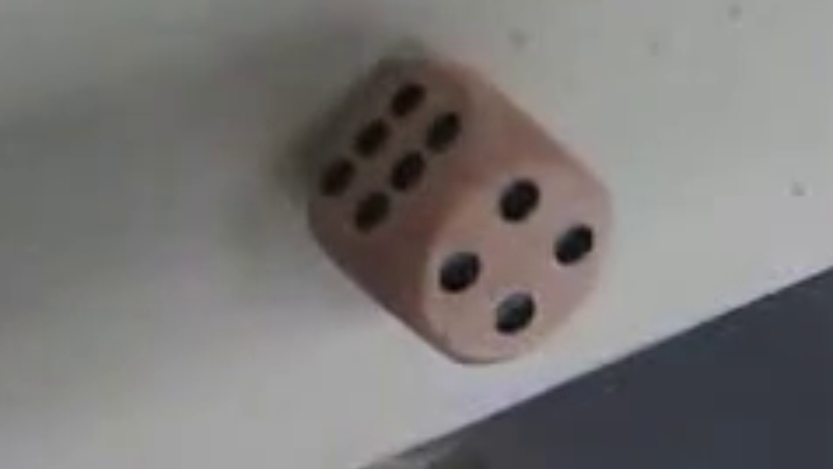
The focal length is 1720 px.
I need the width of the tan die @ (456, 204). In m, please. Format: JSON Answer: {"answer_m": 0.029}
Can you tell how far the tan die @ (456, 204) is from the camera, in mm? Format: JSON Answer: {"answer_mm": 203}
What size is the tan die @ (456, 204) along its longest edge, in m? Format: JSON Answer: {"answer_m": 0.040}
